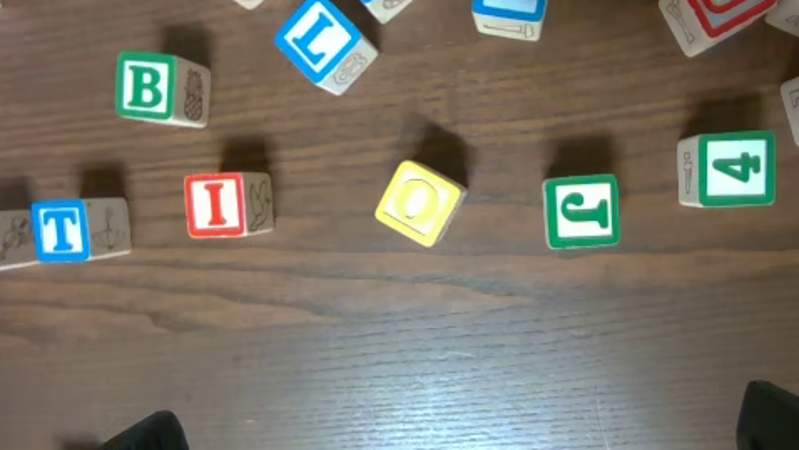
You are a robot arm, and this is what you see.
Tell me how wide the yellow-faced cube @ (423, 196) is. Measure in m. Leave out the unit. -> 0.031
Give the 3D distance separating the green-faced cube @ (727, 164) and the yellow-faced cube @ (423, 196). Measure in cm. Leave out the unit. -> 12.7
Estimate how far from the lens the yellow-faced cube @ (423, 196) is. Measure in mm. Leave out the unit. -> 239
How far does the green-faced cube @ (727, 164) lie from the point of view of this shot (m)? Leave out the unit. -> 0.221
